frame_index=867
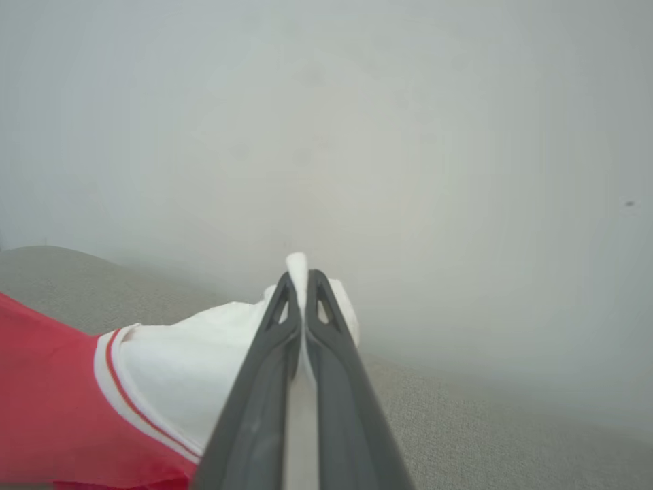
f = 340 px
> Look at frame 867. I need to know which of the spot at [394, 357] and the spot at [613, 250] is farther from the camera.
spot at [394, 357]
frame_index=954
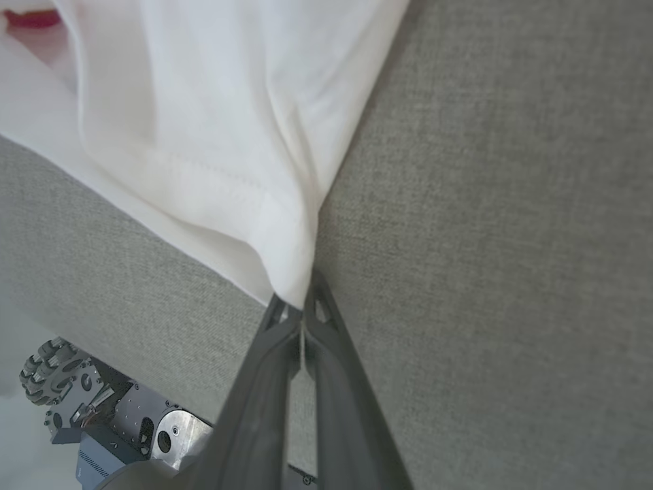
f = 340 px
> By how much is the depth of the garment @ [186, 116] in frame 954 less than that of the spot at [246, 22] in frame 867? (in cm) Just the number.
34.6
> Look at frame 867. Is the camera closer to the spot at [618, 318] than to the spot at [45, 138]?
Yes
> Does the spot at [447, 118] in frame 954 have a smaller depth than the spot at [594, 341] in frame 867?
Yes
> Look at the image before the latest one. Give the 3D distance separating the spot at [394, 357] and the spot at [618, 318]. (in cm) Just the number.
30.0
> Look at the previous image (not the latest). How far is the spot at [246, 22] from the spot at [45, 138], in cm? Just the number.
59.7
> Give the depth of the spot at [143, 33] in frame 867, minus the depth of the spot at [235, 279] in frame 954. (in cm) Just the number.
40.5
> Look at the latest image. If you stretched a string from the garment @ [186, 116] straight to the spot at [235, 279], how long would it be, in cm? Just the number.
5.3
